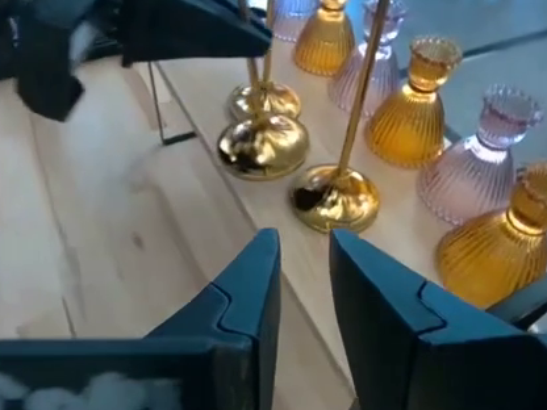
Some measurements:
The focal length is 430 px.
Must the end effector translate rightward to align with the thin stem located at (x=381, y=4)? Yep
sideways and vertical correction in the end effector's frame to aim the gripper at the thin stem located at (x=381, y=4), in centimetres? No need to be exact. Right by 4 centimetres, up by 6 centimetres
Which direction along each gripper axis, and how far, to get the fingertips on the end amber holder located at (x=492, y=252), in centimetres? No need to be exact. Right by 12 centimetres, down by 8 centimetres, forward by 13 centimetres
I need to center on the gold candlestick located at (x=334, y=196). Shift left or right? Right
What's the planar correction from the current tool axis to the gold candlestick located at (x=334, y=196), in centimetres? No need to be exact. Right by 3 centimetres, down by 6 centimetres
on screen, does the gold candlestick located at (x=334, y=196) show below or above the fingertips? Above
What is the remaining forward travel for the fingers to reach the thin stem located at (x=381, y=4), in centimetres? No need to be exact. 14 centimetres
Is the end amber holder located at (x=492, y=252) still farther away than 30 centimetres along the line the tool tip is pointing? Nope
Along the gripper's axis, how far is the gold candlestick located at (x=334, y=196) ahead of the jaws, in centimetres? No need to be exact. 19 centimetres
